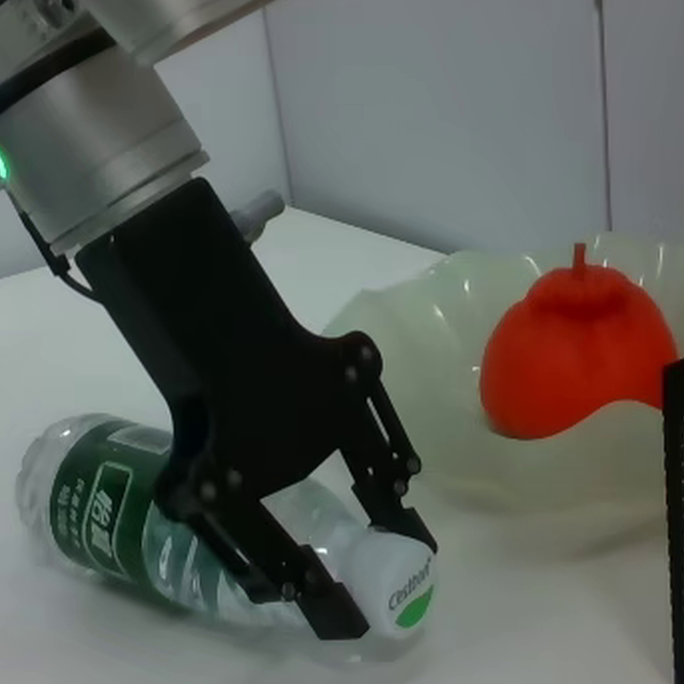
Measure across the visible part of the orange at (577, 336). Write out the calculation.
Actual span ≈ 8.0 cm
Edges: (483, 361), (662, 314)
Span in the image = √((662 − 483)² + (361 − 314)²) = 185 px
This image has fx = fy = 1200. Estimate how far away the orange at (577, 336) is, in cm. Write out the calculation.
Depth = focal length × actual span / span in the image = 1200 × 8.0 / 185 = 51.9 cm
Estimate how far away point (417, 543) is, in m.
0.402
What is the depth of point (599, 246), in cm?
60.9
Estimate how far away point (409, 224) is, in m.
0.865
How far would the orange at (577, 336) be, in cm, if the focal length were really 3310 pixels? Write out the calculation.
Depth = focal length × actual span / span in the image = 3310 × 8.0 / 185 = 143.1 cm
